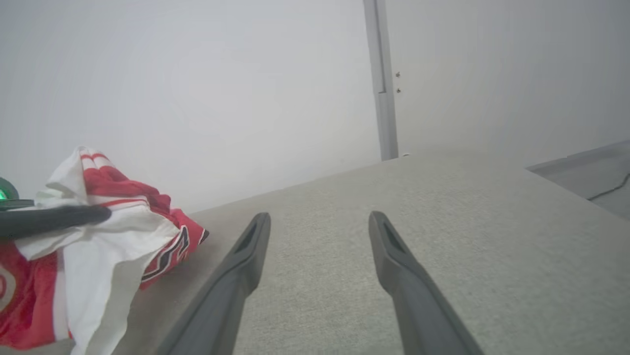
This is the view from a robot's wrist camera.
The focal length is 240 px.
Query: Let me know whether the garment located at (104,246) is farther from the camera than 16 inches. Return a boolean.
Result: False
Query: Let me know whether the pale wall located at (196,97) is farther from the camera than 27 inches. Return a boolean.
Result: False
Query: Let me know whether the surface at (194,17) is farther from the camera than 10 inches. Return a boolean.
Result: True
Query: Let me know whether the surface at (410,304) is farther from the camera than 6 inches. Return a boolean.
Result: False
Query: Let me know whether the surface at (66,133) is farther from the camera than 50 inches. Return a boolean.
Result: False
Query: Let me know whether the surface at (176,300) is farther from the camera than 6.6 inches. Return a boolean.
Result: True
